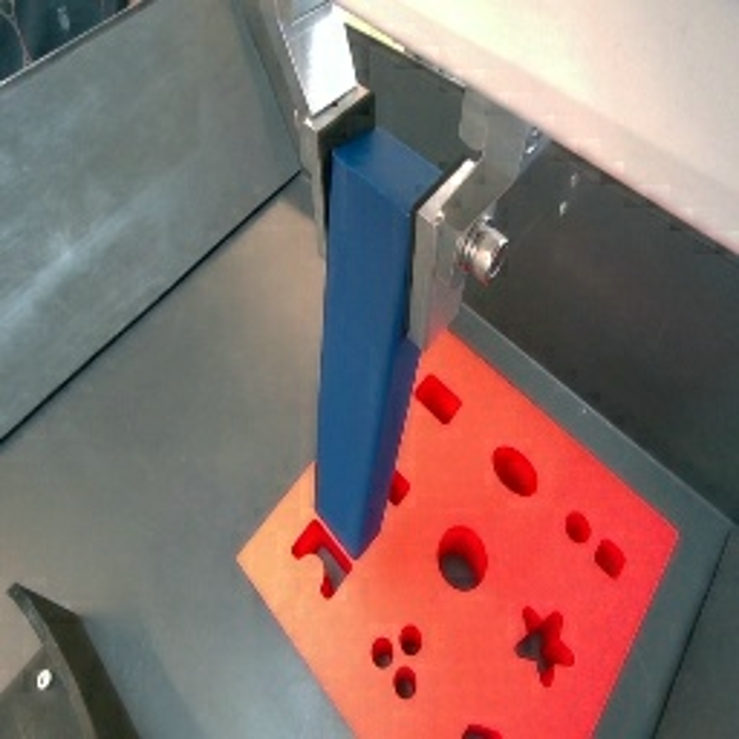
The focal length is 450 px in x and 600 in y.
Input: please estimate depth for pixel 333,194
(in cm) Digits only.
Output: 13.0
Input: the depth at pixel 73,119, in cm? Digits only.
Output: 46.4
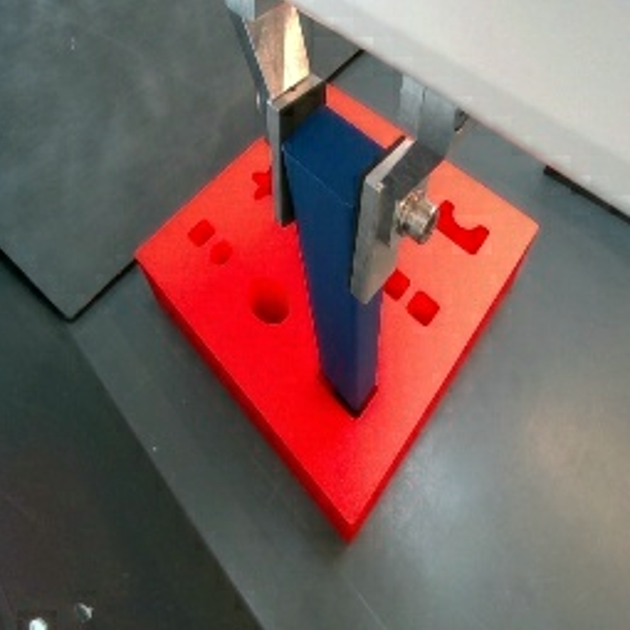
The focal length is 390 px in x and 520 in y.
Input: please estimate depth for pixel 534,413
(in cm) Digits only.
Output: 29.1
Input: the depth at pixel 63,280, in cm? Digits only.
Output: 33.1
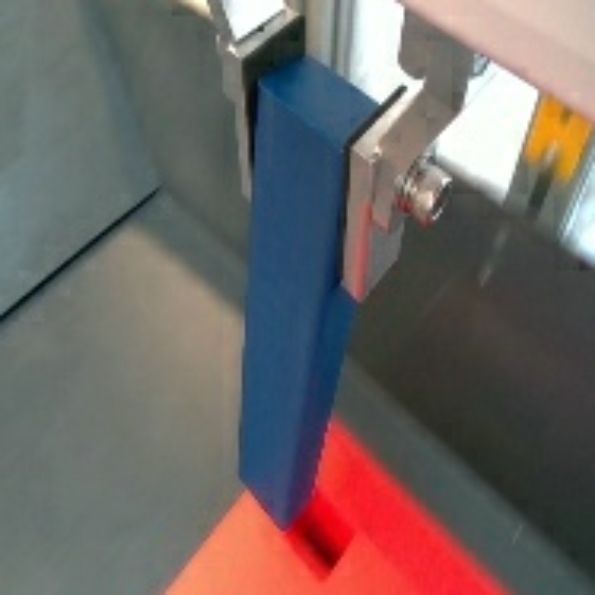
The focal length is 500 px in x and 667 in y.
Input: please estimate depth for pixel 268,329
(in cm) Digits only.
Output: 16.4
Input: the depth at pixel 377,268, in cm? Digits only.
Output: 13.4
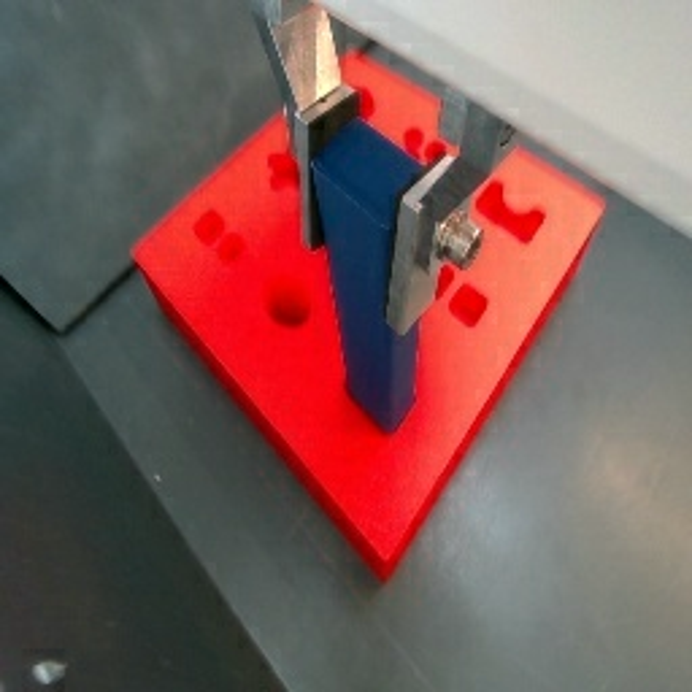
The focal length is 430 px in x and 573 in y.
Input: please estimate depth for pixel 639,655
(in cm) Digits only.
Output: 21.8
Input: the depth at pixel 620,344, in cm? Digits only.
Output: 29.1
